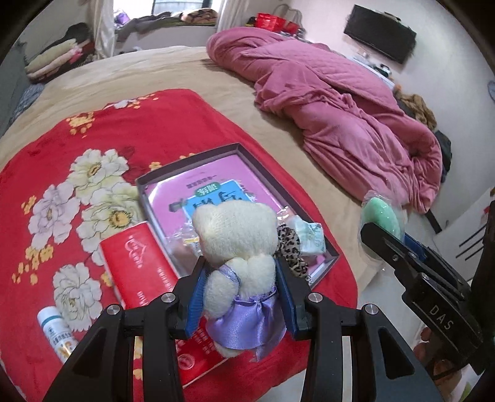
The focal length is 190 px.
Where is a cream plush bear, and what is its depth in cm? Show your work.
Location: (236, 232)
Opposite edges: (205, 285), (275, 276)
Apparent size = √((275 − 205)² + (285 − 276)²) = 71 px
True size ≈ 3.9 cm
Distance from the camera = focal length × true size / apparent size = 190 × 3.9 / 71 = 10.4 cm
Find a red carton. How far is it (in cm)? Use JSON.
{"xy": [141, 271], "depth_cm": 17.2}
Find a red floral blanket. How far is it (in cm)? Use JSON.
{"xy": [122, 145], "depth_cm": 36.3}
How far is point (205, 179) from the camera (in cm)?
35.7
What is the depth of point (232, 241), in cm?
10.2
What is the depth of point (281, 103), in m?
0.496
